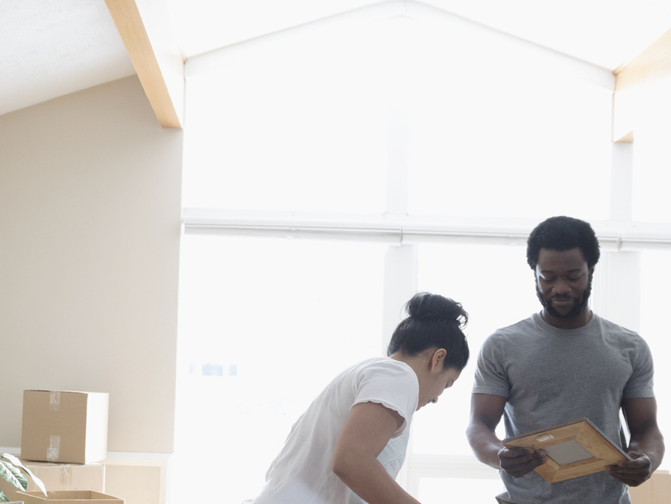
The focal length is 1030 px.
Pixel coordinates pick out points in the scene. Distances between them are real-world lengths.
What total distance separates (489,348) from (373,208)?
2360 millimetres

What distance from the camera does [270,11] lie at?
16.2 feet

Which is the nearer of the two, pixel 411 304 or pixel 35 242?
pixel 411 304

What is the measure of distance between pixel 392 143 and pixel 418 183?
0.23 meters

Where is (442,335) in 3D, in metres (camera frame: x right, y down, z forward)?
(0.22, 0.17, 2.14)

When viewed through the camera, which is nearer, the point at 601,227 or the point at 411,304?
the point at 411,304

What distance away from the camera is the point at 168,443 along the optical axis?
4.84 metres

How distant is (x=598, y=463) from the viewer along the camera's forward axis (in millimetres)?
2484

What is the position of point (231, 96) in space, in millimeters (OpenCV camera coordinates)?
(-522, -754, 5205)

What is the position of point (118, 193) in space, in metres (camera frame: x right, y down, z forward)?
(-1.06, -0.28, 5.01)

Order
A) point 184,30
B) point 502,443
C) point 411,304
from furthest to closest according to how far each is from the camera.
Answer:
point 184,30, point 502,443, point 411,304

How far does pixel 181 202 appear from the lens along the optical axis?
5012 millimetres

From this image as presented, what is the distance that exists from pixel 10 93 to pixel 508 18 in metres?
2.37

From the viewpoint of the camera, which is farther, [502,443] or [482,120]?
[482,120]

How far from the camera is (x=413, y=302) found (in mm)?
2177

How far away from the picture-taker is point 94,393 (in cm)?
465

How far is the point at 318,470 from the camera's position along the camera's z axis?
79.6 inches

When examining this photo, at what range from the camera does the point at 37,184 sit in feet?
16.4

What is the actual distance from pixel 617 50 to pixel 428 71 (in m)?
0.88

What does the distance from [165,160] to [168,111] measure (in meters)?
0.33

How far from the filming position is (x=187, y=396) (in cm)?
494

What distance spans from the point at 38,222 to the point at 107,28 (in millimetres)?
1076

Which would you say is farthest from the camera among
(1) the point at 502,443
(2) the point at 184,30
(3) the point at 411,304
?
(2) the point at 184,30
